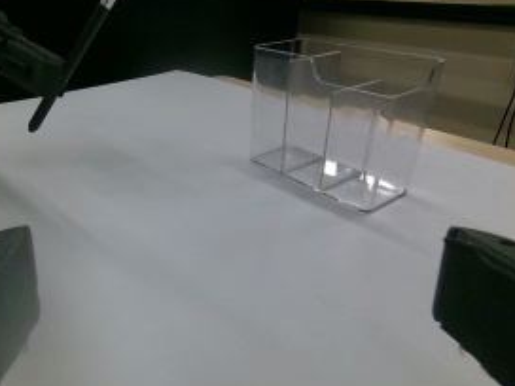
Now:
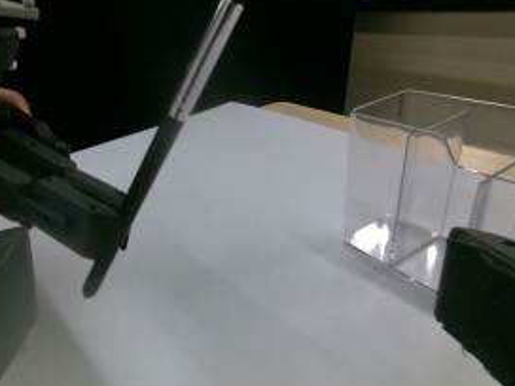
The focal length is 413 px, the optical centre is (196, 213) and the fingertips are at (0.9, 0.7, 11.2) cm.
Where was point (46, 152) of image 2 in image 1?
[6, 29]
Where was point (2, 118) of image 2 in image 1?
out of view
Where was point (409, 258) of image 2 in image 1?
[297, 169]
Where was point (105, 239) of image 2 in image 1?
[51, 82]
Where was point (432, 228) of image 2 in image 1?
[317, 152]
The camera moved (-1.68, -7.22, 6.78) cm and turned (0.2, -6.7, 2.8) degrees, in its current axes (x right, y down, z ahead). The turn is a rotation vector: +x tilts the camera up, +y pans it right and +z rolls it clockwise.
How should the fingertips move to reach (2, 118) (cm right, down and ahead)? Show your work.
Same point in image 1: out of view, so can't triangulate
Estimated depth ~ 20.6 cm
Right of the camera = (x - centre x) * depth / focal length = (2 - 196) * 20.6 / 413 = -9.7 cm
Down from the camera = (y - centre y) * depth / focal length = (118 - 213) * 20.6 / 413 = -4.7 cm
From the fingertips = (right, down, depth) - fingertips = (-9.7, -4.7, 20.6) - (0.9, 0.7, 11.2) = (-10.6, -5.4, 9.4) cm
Would the fingertips close on that exact spot? no
